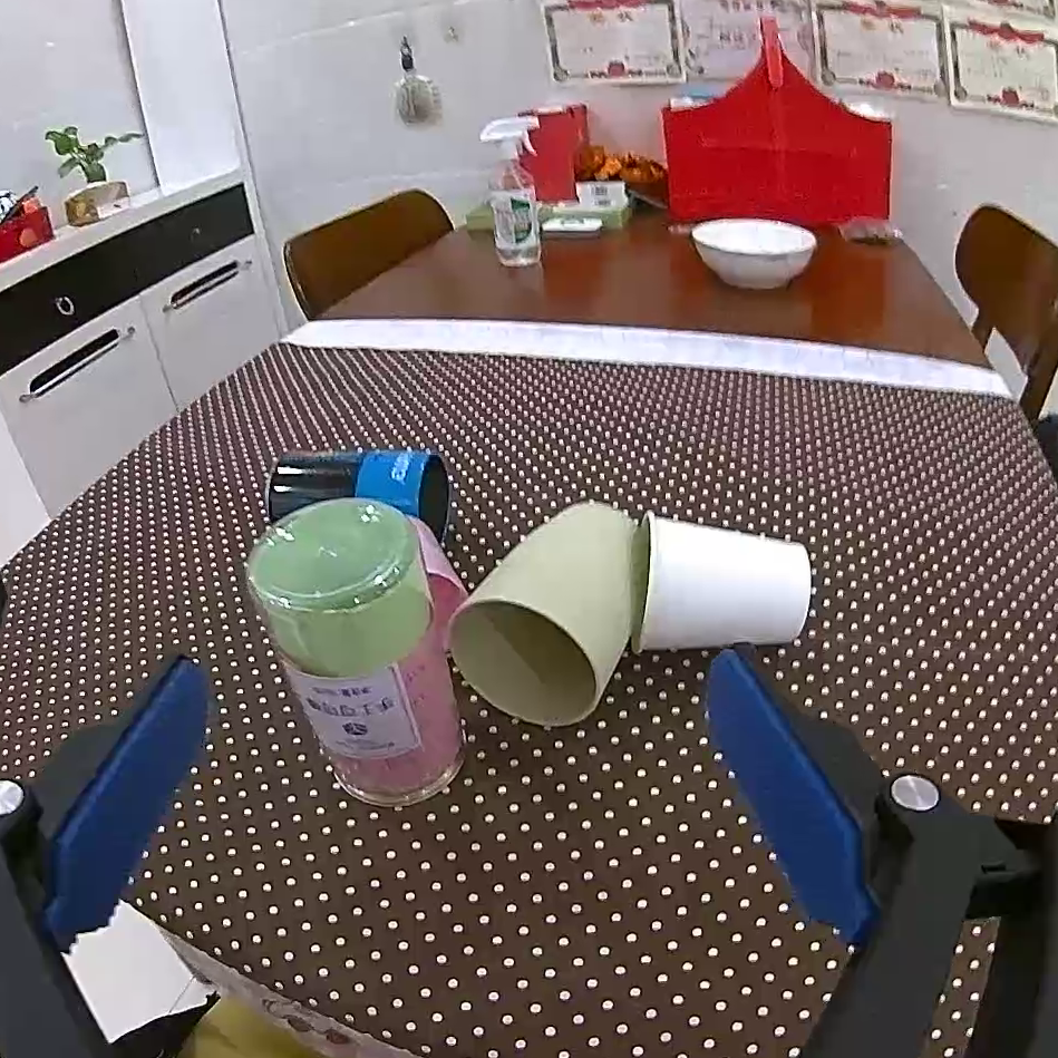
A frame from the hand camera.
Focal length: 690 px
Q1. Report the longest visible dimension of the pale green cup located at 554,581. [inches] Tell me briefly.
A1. Looks like 4.6 inches.

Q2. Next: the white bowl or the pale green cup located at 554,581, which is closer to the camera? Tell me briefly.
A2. Closer: the pale green cup

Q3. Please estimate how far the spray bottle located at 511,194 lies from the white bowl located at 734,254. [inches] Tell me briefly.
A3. Close to 13.2 inches.

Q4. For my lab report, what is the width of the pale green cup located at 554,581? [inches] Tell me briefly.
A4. roughly 2.8 inches

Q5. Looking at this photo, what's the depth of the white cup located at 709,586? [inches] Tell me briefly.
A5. Close to 12.4 inches.

